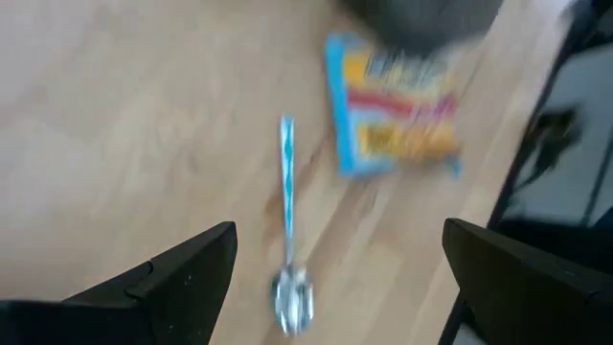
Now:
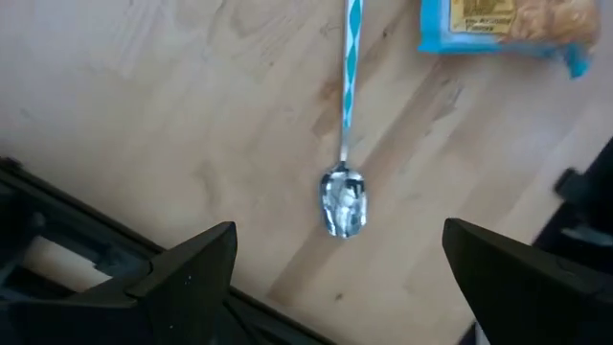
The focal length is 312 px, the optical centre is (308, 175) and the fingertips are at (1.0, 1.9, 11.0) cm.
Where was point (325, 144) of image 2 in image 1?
[272, 251]
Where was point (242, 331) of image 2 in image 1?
out of view
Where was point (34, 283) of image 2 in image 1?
out of view
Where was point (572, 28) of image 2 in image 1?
[442, 147]
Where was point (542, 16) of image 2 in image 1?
[422, 142]
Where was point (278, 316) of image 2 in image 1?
out of view
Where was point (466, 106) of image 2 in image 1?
[382, 206]
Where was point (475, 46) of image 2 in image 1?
[380, 164]
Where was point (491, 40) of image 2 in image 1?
[392, 158]
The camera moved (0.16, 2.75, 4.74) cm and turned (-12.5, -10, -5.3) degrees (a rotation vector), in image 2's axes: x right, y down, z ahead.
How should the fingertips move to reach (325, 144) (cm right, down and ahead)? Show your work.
Match in image 1: (272, 251)
Lens distortion: small
Corrected for the turn = (272, 251) rotated by (12.5, 10, 5.3) degrees = (323, 180)
Shift in y = 180 − 144 = 36 px
Pixels from centre = 180 − 175 = 5 px
Depth = (focal length × move down − pixels from centre × move ahead) ÷ shift = (312 × 2.75 − 5 × 4.74) ÷ 36 = (858 − 23.7) ÷ 36 = 834.3 ÷ 36 = 23.2 cm
Right of the camera = (x − centre x) × depth ÷ focal length = (325 − 308) × 23.2 ÷ 312 = 1.3 cm
Down from the camera = (y − centre y) × depth ÷ focal length = (144 − 175) × 23.2 ÷ 312 = -2.3 cm
Offset = (right, down, depth) − fingertips = (1.3, -2.3, 23.2) − (1.0, 1.9, 11.0) = (0.3, -4.2, 12.2) cm
Would the fingertips close on that exact spot? no
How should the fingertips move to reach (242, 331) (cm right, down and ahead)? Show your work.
Match in image 1: out of view, so can't triangulate
Estimated depth ≈ 18.7 cm
Right of the camera = (x − centre x) × depth ÷ focal length = (242 − 308) × 18.7 ÷ 312 = -4.0 cm
Down from the camera = (y − centre y) × depth ÷ focal length = (331 − 175) × 18.7 ÷ 312 = 9.3 cm
Offset = (right, down, depth) − fingertips = (-4.0, 9.3, 18.7) − (1.0, 1.9, 11.0) = (-5.0, 7.4, 7.7) cm
Would the fingertips close on that exact spot? no
